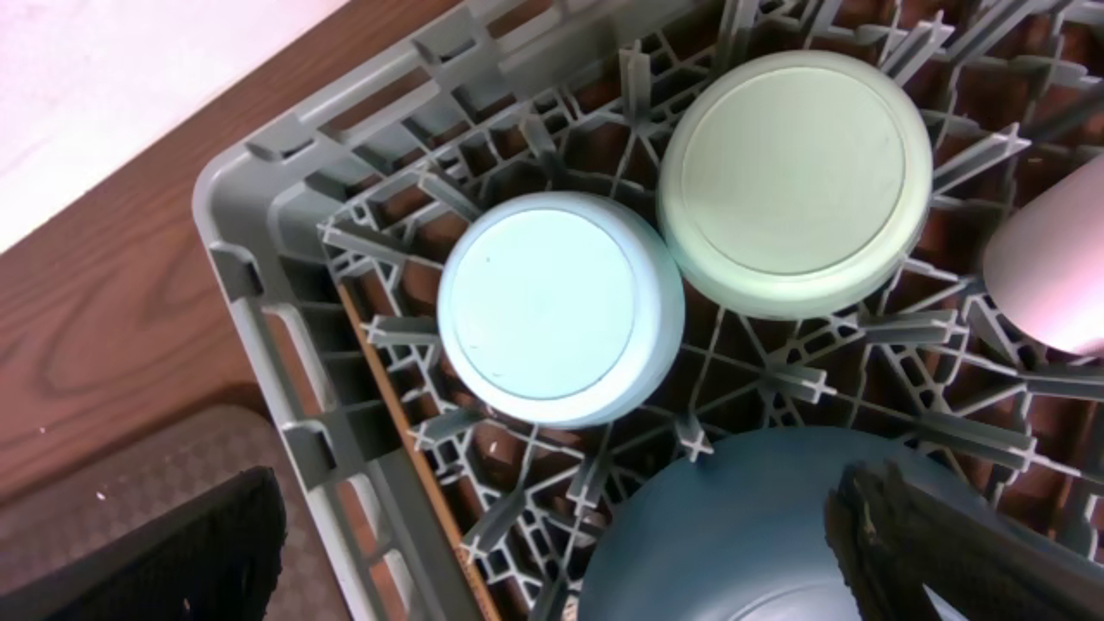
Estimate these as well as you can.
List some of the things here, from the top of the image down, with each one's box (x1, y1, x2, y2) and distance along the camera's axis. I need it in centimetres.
- gray plastic dish rack: [193, 0, 1104, 619]; 34.4 cm
- pink cup: [983, 157, 1104, 355]; 21.9 cm
- light blue cup: [438, 191, 685, 428]; 23.3 cm
- brown mat: [0, 407, 350, 621]; 38.6 cm

